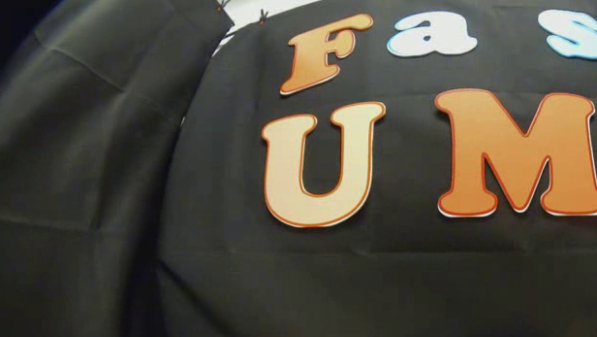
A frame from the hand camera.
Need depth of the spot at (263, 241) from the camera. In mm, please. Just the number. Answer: 634
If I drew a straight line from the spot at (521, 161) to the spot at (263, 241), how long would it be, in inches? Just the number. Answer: 21.9
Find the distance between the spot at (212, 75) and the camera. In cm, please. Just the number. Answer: 94.1
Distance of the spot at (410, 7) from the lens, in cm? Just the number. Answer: 75.1
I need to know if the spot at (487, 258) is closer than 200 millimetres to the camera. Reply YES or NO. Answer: NO
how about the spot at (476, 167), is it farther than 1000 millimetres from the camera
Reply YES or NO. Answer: NO
